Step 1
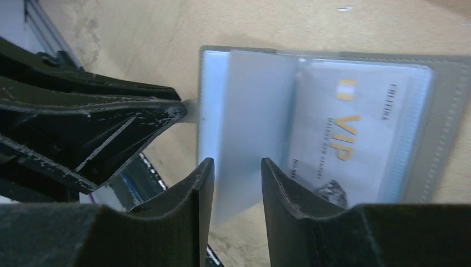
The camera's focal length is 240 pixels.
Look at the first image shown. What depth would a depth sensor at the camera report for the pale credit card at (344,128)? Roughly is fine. ~0.13 metres.
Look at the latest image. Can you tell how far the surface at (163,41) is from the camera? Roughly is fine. ~0.24 metres.
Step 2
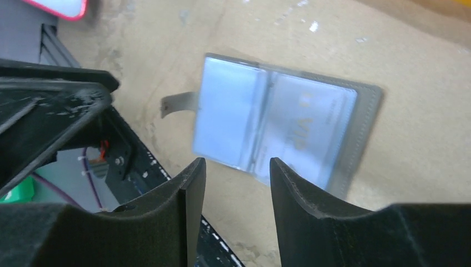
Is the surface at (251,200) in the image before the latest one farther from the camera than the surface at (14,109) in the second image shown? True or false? True.
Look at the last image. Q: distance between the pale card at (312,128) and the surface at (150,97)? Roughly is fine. ~0.22 metres.
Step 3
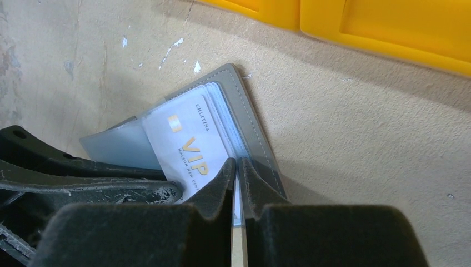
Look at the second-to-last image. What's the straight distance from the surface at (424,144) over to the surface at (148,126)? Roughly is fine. ~0.30 metres.
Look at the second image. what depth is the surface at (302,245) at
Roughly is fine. ~0.07 metres.
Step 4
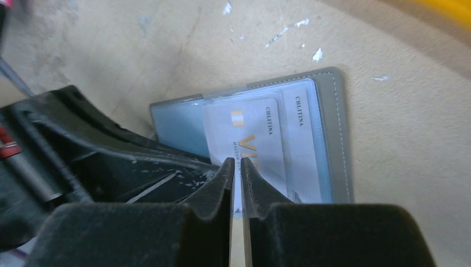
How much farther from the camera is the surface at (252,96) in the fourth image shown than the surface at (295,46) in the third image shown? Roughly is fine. 0.03 metres.
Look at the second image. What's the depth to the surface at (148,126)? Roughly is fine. ~0.33 metres.
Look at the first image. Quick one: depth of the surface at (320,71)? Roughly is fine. ~0.14 metres.
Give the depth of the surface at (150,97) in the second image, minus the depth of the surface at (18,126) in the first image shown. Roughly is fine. 0.20 metres.
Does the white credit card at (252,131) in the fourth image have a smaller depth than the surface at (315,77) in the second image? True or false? True.
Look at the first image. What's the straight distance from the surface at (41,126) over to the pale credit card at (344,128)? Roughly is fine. ~0.16 metres.
